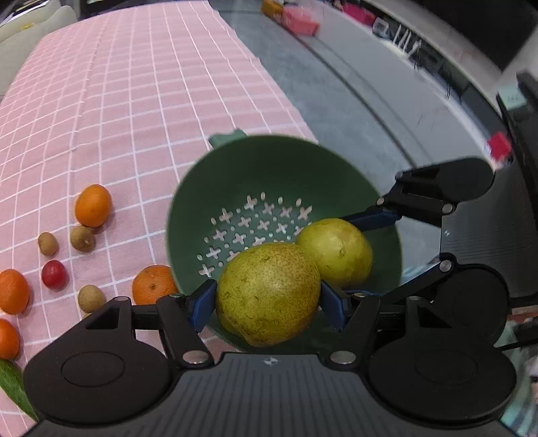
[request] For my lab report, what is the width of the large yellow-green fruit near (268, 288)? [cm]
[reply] 5.5 centimeters.
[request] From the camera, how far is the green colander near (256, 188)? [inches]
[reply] 10.2 inches.
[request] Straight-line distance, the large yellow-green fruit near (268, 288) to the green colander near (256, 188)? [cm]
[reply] 15.5 centimeters.
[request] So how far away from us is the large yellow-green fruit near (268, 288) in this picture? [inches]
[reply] 4.7 inches.
